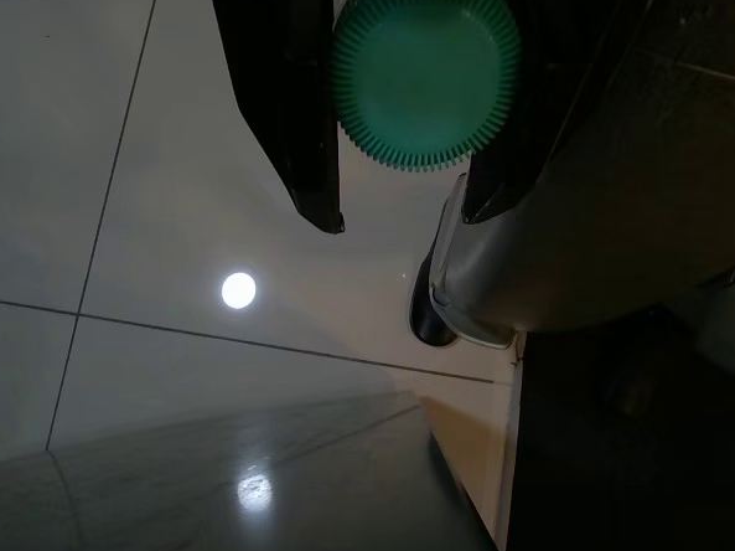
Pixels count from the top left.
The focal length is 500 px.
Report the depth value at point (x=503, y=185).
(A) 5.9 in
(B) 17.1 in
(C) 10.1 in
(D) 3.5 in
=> (D) 3.5 in
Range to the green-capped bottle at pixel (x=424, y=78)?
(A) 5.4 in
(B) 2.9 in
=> (B) 2.9 in
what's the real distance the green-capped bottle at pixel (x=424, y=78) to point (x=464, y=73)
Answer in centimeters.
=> 0.6 cm.
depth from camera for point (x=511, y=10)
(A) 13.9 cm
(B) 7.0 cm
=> (B) 7.0 cm
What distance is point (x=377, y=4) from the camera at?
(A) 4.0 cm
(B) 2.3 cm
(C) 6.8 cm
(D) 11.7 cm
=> (C) 6.8 cm
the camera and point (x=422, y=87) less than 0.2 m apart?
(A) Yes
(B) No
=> (A) Yes
